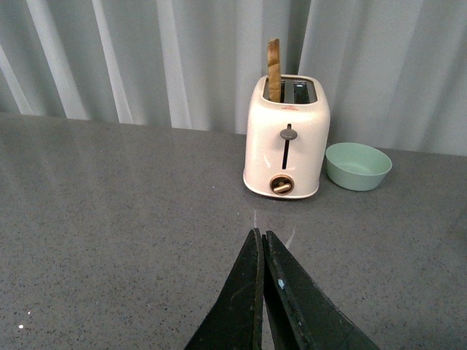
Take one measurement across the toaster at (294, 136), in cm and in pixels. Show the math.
Real size: about 12.3 cm
Edge pixels: (246, 133), (326, 139)
Apparent size = sqrt((326 - 246)^2 + (139 - 133)^2) = 80 px
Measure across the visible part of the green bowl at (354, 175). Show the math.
Real size: about 11.5 cm
Edge pixels: (327, 166), (391, 166)
Apparent size = 391 - 327 = 64 px
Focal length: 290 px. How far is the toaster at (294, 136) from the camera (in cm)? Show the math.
Distance = focal length * real size / apparent size = 290 * 12.3 / 80 = 44.6 cm
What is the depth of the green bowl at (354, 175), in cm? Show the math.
Distance = focal length * real size / apparent size = 290 * 11.5 / 64 = 52.1 cm
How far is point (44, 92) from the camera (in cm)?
80.0
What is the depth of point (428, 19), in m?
0.524
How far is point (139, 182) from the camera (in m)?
0.554
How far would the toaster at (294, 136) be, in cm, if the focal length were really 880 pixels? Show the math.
Distance = focal length * real size / apparent size = 880 * 12.3 / 80 = 135.3 cm
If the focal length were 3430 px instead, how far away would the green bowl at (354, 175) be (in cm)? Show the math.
Distance = focal length * real size / apparent size = 3430 * 11.5 / 64 = 616.3 cm
